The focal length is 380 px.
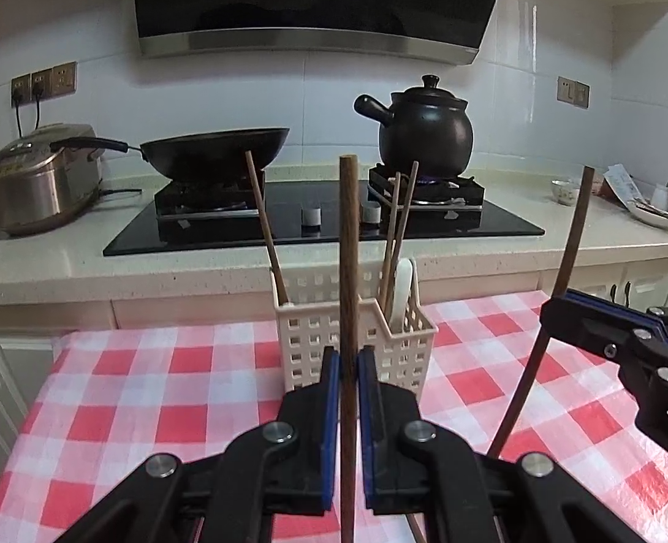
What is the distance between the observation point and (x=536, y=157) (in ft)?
3.829

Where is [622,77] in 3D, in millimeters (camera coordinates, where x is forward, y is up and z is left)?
(1012, 761, -1125)

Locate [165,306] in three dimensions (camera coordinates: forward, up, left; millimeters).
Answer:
(511, -51, 245)

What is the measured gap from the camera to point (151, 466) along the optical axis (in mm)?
67

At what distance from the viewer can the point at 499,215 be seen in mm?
745

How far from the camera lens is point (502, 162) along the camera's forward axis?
1.154m

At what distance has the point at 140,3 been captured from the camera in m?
0.636

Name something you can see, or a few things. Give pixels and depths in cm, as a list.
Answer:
- white perforated plastic utensil basket (400, 341): 33.8 cm

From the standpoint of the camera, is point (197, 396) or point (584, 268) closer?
point (197, 396)

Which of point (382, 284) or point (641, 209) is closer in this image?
point (382, 284)

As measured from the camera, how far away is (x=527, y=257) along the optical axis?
58.2cm

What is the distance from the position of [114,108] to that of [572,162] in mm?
1568

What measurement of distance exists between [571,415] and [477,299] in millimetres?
290

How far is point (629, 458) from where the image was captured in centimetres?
27.8

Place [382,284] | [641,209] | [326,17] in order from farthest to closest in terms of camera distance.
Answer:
[641,209], [326,17], [382,284]

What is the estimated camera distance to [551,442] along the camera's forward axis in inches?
12.69

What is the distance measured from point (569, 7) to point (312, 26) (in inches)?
39.36

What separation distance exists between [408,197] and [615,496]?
14.99 inches
